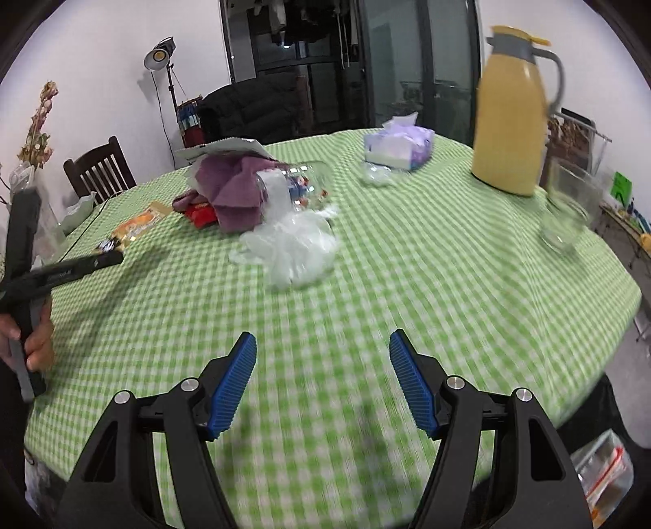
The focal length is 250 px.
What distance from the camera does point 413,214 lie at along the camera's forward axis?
0.959 feet

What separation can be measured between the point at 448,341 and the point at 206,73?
80.88 inches

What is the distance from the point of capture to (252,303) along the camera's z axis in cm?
21.1

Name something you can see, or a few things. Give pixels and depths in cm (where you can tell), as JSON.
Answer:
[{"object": "purple cloth", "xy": [233, 187], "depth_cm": 27.0}, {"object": "red wrapper", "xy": [199, 214], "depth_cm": 31.8}, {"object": "tissue pack", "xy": [396, 146], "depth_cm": 38.2}, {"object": "clear bottle", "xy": [302, 185]}, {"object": "chair", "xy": [101, 166]}]

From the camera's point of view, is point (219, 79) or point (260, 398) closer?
point (260, 398)

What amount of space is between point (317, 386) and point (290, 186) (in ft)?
0.707

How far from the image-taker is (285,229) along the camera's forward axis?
8.65 inches

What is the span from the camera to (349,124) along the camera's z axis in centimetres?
316.9

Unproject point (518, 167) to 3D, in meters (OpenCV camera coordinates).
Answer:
(0.323, -0.171, 0.298)

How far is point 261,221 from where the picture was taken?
30.2 centimetres

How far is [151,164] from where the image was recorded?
1339mm

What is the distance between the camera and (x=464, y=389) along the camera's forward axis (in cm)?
6.9

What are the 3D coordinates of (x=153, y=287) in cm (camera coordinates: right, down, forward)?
(-19.8, 1.9, 24.3)

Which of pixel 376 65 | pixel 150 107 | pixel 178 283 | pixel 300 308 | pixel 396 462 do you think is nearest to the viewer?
pixel 396 462

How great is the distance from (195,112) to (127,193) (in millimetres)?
1072

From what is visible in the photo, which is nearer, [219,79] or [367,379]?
[367,379]

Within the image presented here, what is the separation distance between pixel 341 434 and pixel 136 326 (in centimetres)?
21.9

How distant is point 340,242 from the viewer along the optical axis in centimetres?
26.5
